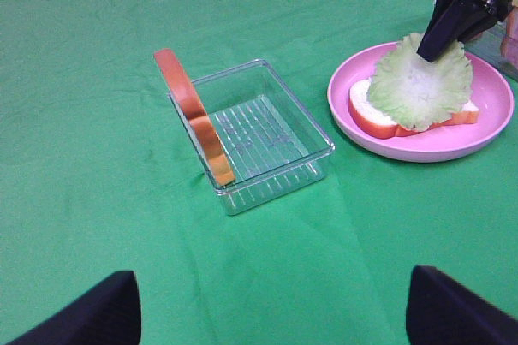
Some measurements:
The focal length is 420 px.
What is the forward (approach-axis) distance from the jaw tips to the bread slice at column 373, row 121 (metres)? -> About 0.379 meters, forward only.
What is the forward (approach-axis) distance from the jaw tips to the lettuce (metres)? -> About 0.377 meters, forward only.
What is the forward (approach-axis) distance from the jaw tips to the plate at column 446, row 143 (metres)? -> About 0.366 meters, forward only.
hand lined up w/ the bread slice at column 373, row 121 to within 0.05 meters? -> No
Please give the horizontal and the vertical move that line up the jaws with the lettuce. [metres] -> 0.167 meters to the right and 0.003 meters up in the tool frame.
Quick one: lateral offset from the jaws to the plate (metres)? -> Just about 0.204 meters to the right.
